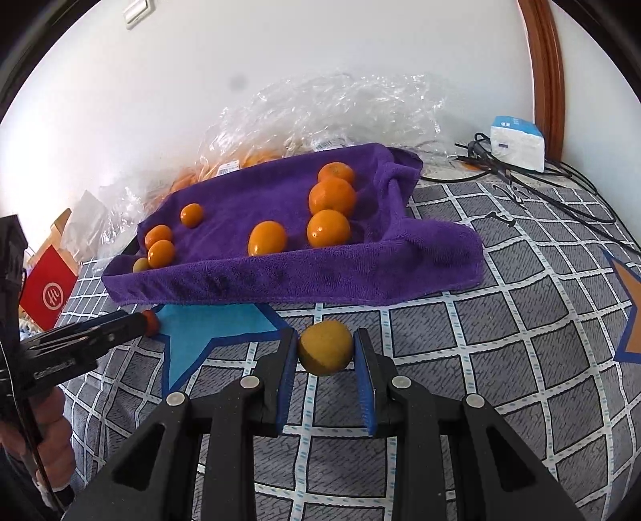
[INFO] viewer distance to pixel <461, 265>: 14.2 cm
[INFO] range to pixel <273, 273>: 15.8 cm
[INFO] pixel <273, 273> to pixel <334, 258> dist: 4.2 cm
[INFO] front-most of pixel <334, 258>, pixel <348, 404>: Pixel <348, 404>
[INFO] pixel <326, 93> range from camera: 33.6 cm
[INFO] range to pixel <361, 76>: 33.2 cm
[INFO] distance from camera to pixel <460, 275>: 14.3 cm
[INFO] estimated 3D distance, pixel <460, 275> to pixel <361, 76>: 39.6 cm
